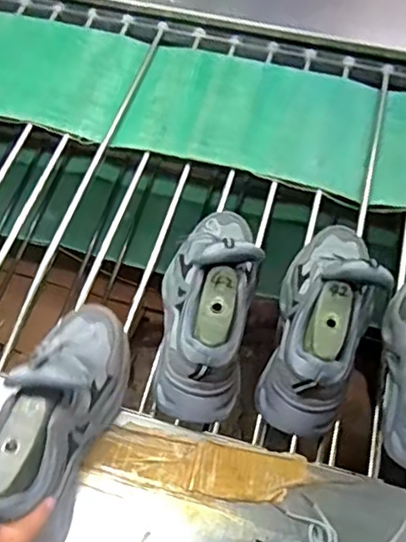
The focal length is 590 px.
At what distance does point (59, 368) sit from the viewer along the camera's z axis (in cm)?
52.3

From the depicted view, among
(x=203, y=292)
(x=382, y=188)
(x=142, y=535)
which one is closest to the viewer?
(x=142, y=535)

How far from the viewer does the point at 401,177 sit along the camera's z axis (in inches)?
43.45

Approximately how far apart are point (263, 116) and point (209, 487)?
2.415 feet

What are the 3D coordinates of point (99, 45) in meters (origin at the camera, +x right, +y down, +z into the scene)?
(-0.215, -0.434, 1.262)

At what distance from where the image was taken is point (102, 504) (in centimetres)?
61.3

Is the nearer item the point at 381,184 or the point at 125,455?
the point at 125,455

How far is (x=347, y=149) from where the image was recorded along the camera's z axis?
112.8 centimetres

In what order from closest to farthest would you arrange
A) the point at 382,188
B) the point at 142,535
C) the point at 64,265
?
the point at 142,535 < the point at 382,188 < the point at 64,265

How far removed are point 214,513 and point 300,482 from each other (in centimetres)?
10.7

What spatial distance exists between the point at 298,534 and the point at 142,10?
111.4 cm

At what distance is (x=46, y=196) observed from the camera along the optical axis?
4.764ft

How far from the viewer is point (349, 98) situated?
4.041ft

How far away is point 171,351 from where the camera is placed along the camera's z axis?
28.19 inches

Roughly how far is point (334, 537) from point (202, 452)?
0.556 feet

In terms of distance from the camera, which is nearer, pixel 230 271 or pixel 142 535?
pixel 142 535

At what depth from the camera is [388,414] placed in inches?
30.29

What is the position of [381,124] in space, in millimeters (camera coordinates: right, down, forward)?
(312, -250, 1198)

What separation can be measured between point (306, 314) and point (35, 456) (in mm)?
360

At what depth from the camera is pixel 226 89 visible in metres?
1.208

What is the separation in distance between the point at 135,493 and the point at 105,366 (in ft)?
0.488

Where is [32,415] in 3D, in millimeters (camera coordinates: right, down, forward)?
(-159, 134, 519)
